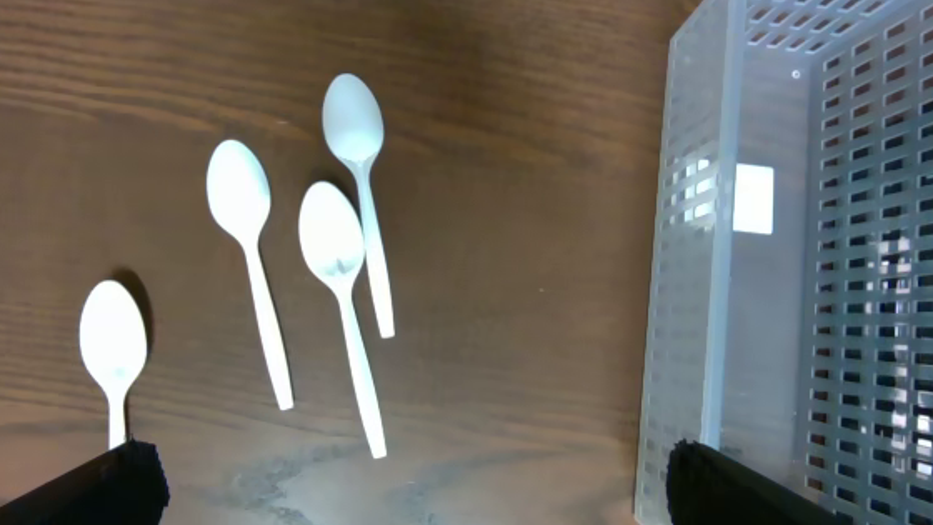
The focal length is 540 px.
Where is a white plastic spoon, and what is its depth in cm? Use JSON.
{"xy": [350, 112], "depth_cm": 33.7}
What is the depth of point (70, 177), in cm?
32.9
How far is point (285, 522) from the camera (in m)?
0.32
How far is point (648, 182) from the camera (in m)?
0.35
